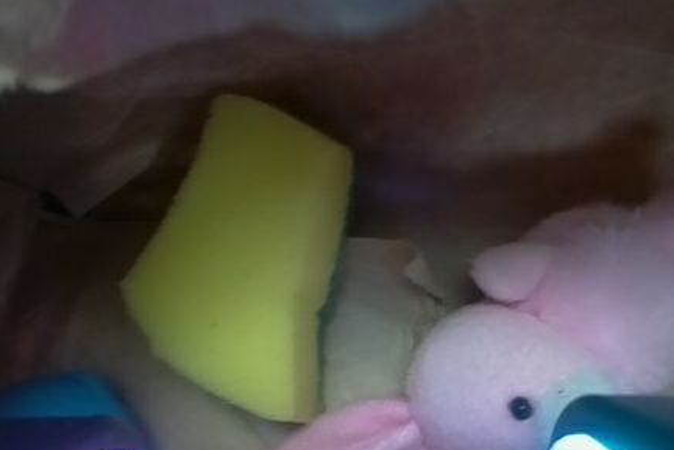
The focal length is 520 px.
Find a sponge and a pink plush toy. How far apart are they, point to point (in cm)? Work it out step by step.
Sponge: pixel (227, 288), depth ≈ 9.7 cm
Pink plush toy: pixel (604, 300), depth ≈ 9.8 cm
Offset in the image plane ≈ 7.2 cm
Depth offset = 9.8 − 9.7 = 0.1 cm
Straight-line distance = √(offset in the image plane² + depth offset²) = √(7.2² + 0.1²) = 7.2 cm
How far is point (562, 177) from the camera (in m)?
0.122
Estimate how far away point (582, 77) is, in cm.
10.8
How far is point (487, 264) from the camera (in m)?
0.102
